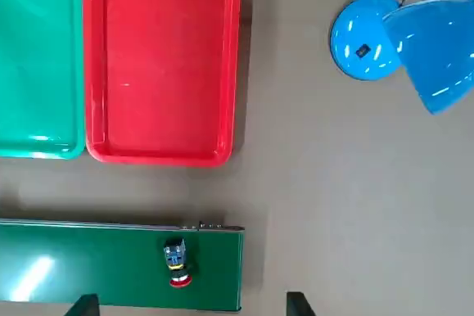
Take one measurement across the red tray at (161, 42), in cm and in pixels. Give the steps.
Actual size ≈ 26.0 cm
Opposite edges: (85, 76), (235, 76)
Apparent size = 235 − 85 = 150 px
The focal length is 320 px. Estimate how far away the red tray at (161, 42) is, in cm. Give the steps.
Distance = focal length × actual size ÷ apparent size = 320 × 26.0 ÷ 150 = 55.5 cm
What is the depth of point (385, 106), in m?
0.576
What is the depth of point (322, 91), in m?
0.574
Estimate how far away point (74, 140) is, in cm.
59.4
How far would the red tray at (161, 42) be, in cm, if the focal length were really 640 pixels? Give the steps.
Distance = focal length × actual size ÷ apparent size = 640 × 26.0 ÷ 150 = 110.9 cm
